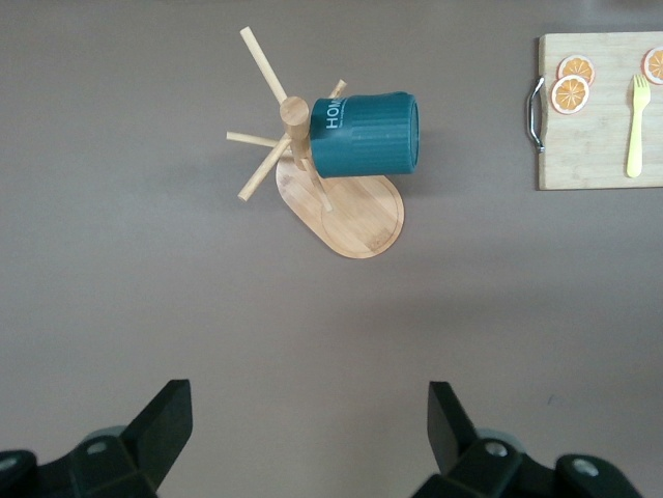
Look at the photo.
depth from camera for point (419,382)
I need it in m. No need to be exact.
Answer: About 0.66 m from the camera.
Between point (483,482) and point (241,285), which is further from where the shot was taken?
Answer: point (241,285)
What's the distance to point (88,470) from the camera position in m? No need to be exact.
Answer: Its depth is about 0.10 m.
